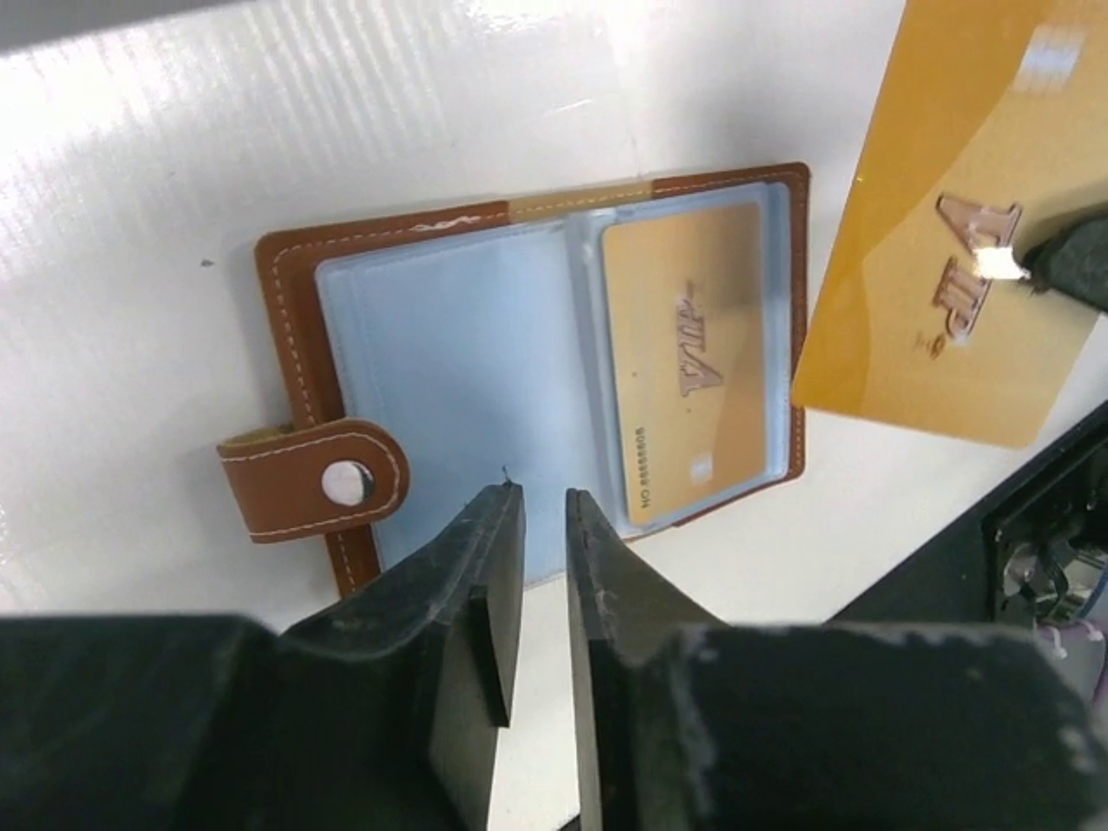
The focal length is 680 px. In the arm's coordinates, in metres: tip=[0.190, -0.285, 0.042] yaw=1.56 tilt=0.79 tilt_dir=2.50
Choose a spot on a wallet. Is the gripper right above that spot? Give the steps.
Wallet: at (598, 338)
Where the gripper would land: (490, 461)
Offset right in the image: about 0.032 m
Offset up in the image: about 0.028 m
Image right, in the arm's axes = (cos(yaw), sin(yaw)) = (cos(1.56), sin(1.56)) = (0.011, 1.000)
Image up, in the arm's axes = (-sin(yaw), cos(yaw)) = (-1.000, 0.011)
Move = offset right * image right + offset up * image up = 0.032 * (0.011, 1.000) + 0.028 * (-1.000, 0.011) = (-0.028, 0.032) m
Target = tip + move = (0.190, -0.285) + (-0.028, 0.032) = (0.162, -0.253) m
Distance to move = sqrt((-0.028)^2 + 0.032^2) = 0.043 m
Lined up (within 0.02 m)? 0.043 >= 0.02, so no
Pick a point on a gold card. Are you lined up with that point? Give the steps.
Gold card: at (682, 276)
Where the gripper would land: (490, 461)
Offset right in the image: about 0.059 m
Offset up in the image: about 0.044 m
Image right, in the arm's axes = (cos(yaw), sin(yaw)) = (cos(1.56), sin(1.56)) = (0.011, 1.000)
Image up, in the arm's axes = (-sin(yaw), cos(yaw)) = (-1.000, 0.011)
Move = offset right * image right + offset up * image up = 0.059 * (0.011, 1.000) + 0.044 * (-1.000, 0.011) = (-0.043, 0.059) m
Target = tip + move = (0.190, -0.285) + (-0.043, 0.059) = (0.147, -0.226) m
Distance to move = sqrt((-0.043)^2 + 0.059^2) = 0.073 m
Lined up (within 0.02 m)? 0.073 >= 0.02, so no
